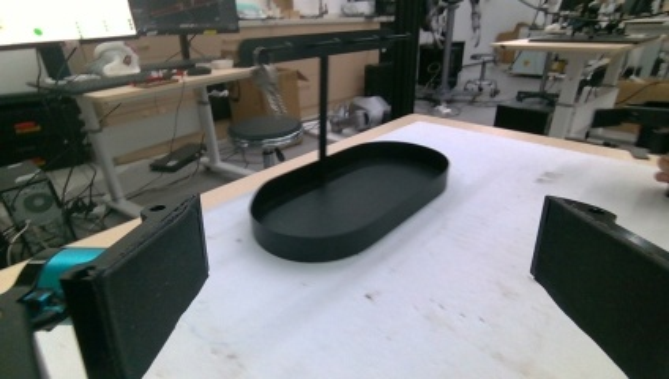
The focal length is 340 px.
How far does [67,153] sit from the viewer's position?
2.129m

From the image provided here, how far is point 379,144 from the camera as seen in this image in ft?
1.786

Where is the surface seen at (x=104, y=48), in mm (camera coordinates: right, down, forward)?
(-1040, -640, 1536)

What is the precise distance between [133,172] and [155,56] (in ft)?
2.407

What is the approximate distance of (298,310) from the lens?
27.3 centimetres

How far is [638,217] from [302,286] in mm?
389

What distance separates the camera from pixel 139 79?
1355 mm

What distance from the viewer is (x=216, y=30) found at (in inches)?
69.17

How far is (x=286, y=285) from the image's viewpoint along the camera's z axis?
0.299 meters

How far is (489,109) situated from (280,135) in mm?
2866

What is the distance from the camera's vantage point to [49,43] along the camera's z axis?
1314 mm

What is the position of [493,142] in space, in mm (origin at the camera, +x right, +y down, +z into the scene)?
(289, -85, 624)

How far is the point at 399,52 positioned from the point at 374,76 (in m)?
1.323

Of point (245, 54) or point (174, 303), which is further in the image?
point (245, 54)

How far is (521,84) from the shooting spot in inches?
172.32

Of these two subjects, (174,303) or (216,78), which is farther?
(216,78)
